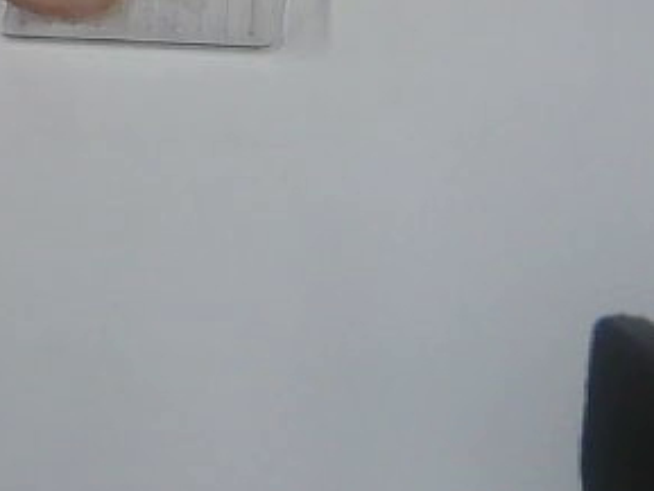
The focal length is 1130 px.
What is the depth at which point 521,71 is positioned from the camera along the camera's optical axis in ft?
1.548

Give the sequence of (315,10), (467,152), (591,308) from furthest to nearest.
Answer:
(315,10)
(467,152)
(591,308)

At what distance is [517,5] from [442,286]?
0.149 meters

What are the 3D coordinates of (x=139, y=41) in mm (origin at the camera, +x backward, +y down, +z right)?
(-464, -85, -78)

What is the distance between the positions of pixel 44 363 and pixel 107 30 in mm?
152

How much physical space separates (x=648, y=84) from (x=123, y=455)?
0.258m

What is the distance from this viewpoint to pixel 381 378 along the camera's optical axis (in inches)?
15.36

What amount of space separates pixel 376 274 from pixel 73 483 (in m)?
0.127

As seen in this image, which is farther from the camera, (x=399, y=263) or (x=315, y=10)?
(x=315, y=10)

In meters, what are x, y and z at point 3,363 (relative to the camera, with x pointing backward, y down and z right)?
(-0.381, 0.040, -0.109)

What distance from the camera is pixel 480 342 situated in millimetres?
401

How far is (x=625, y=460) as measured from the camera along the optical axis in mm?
117

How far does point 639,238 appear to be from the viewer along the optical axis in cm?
43.0

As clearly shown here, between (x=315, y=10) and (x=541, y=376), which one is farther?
(x=315, y=10)

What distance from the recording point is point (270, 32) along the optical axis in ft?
1.533

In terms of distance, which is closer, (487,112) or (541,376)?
(541,376)

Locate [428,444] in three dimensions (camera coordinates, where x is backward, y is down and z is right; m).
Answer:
(-0.379, 0.063, 0.032)

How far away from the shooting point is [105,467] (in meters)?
0.365

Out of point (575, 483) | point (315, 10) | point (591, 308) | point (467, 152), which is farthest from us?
point (315, 10)

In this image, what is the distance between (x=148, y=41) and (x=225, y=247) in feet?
0.349

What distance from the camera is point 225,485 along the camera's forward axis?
0.366m

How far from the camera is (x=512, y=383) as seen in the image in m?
0.393

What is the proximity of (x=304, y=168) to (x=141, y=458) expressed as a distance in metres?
0.129
